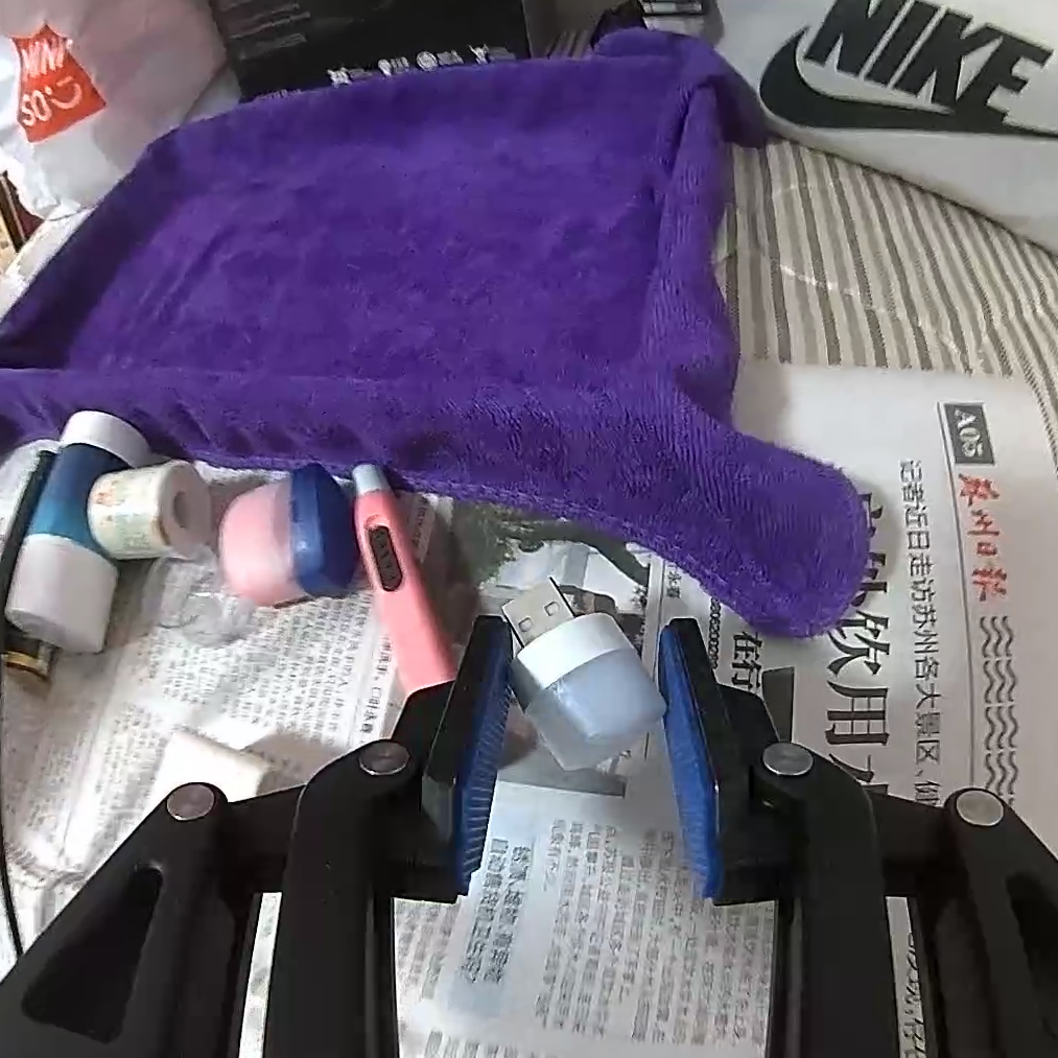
Q: distance between the small tape roll @ (140, 511) and the purple towel @ (417, 307)?
1. 22.6 cm
2. 11.6 cm
3. 43.8 cm
4. 6.0 cm
2
Could you tell me the width of the small white USB lamp?
1. 4.2 cm
2. 2.2 cm
3. 0.6 cm
4. 1.1 cm
2
What's the z-distance of the white Nike bag from the camera?
1. 15.7 cm
2. 26.9 cm
1
What's the z-distance of the small white USB lamp from the camera?
1. 5.1 cm
2. 20.8 cm
3. 10.3 cm
4. 2.5 cm
3
So which is further, the purple towel or the small tape roll?
1. the small tape roll
2. the purple towel
2
